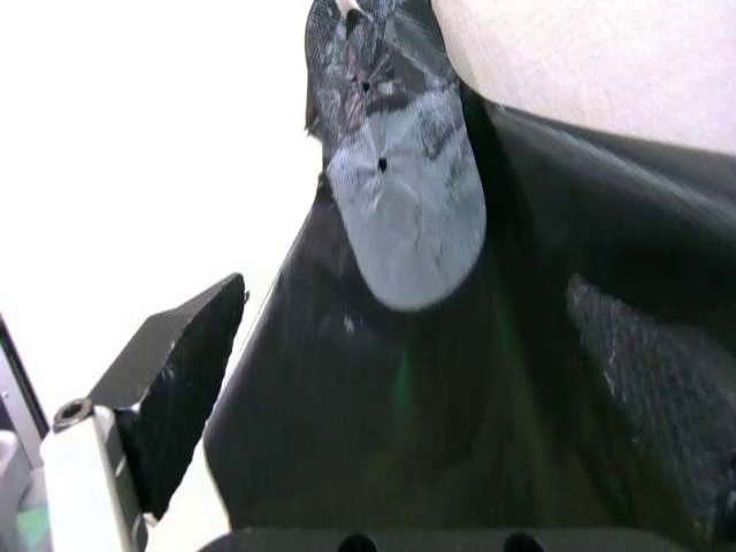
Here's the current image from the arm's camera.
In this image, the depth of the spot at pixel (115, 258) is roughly 0.339 m.
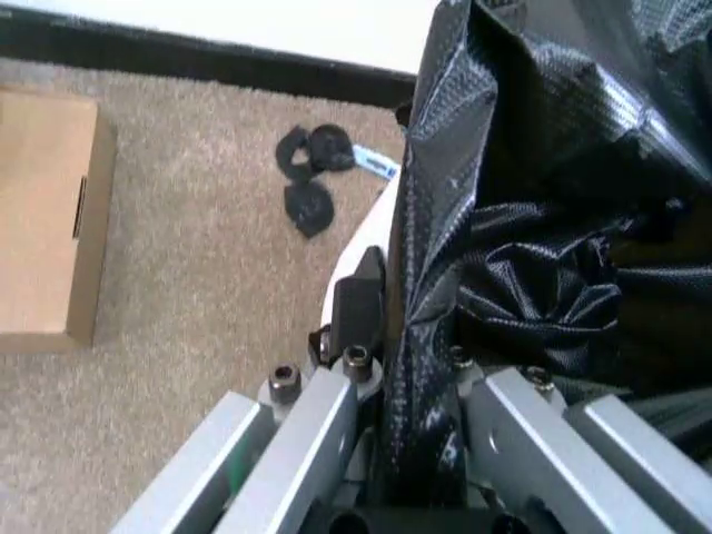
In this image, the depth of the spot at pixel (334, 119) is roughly 0.523 m.
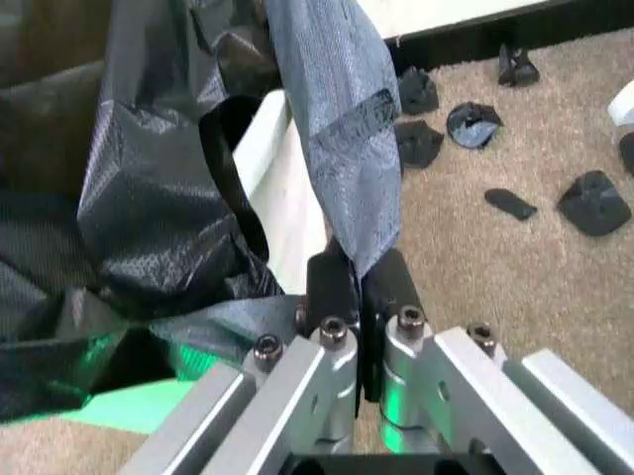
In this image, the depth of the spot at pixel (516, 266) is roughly 0.355 m.
